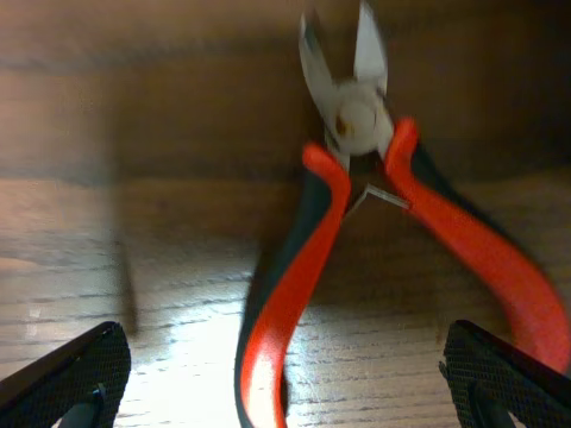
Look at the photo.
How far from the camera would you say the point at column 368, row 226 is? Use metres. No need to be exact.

That's 0.10 m.

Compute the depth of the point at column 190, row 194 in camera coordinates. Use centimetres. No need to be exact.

I'd estimate 9 cm.

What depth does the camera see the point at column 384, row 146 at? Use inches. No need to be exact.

The point at column 384, row 146 sits about 3 in away.

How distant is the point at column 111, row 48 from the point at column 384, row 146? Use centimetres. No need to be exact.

Looks like 7 cm.

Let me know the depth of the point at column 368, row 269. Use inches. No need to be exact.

About 4 in from the camera.

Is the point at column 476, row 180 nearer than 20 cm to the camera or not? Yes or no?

yes

